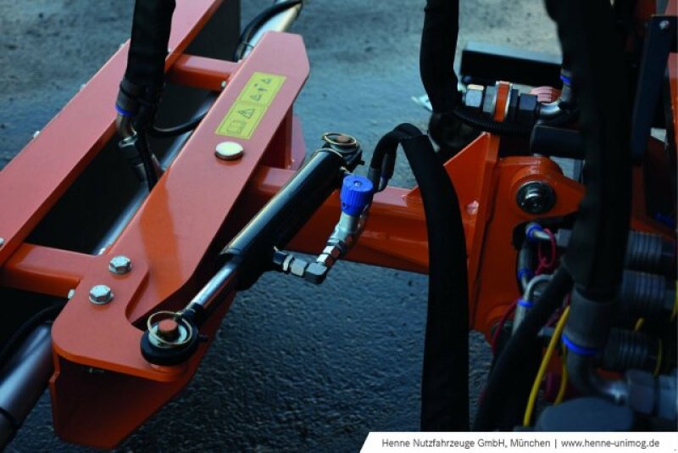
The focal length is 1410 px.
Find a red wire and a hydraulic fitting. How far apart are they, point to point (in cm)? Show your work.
Red wire: pixel (502, 324), depth ≈ 183.5 cm
Hydraulic fitting: pixel (344, 226), depth ≈ 176.3 cm
Difference across the image ≈ 24.1 cm
Depth difference = 183.5 - 176.3 = 7.2 cm
Total distance = √(difference across the image² + depth difference²) = √(24.1² + 7.2²) = 25.2 cm
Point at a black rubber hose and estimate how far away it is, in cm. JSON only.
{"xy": [441, 287], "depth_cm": 160.6}
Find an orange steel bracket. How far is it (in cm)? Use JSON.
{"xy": [163, 264], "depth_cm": 178.0}
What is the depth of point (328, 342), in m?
2.377
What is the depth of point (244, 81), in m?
2.171
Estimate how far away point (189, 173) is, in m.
1.933
